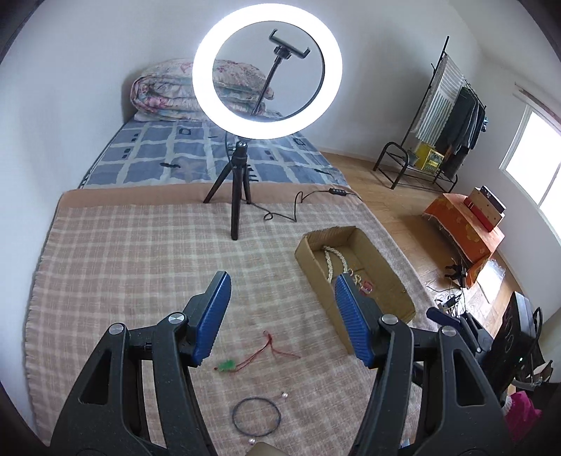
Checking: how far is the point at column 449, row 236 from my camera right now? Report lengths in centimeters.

It's 139.1 cm away.

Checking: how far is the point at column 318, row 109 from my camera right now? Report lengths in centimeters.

It's 36.9 cm away.

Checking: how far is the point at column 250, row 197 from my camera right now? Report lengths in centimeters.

It's 55.9 cm away.

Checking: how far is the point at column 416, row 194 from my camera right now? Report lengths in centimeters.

It's 201.3 cm away.

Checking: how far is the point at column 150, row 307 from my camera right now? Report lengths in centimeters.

It's 29.5 cm away.

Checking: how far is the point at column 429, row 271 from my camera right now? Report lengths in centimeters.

It's 111.3 cm away.

